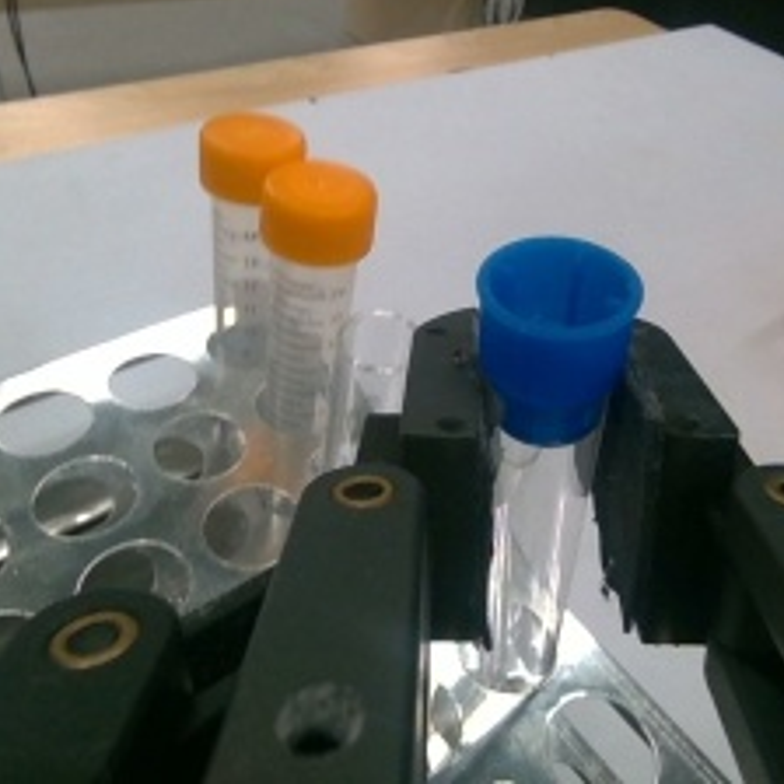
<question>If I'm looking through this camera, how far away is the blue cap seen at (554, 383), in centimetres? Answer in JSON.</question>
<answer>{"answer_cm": 8.9}</answer>
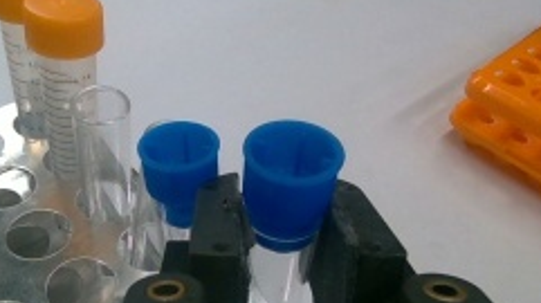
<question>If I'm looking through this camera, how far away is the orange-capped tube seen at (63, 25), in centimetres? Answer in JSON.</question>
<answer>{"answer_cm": 12.5}</answer>
